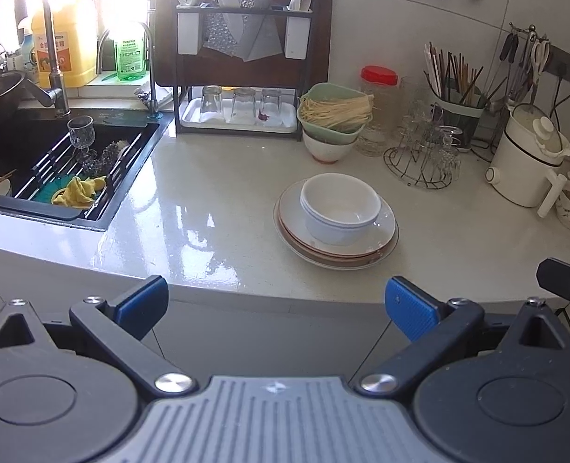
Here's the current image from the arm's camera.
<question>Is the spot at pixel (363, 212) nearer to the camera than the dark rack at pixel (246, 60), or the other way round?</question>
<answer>Should be the spot at pixel (363, 212).</answer>
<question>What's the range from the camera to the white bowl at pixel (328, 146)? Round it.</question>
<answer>Depth: 69 cm.</answer>
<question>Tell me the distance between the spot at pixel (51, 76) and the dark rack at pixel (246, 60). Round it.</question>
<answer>About 55 cm apart.</answer>
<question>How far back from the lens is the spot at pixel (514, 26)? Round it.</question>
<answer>Close to 68 cm.</answer>
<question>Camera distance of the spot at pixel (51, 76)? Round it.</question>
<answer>It's roughly 72 cm from the lens.</answer>
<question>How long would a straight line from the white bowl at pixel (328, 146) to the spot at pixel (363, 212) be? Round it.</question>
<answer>18 cm</answer>
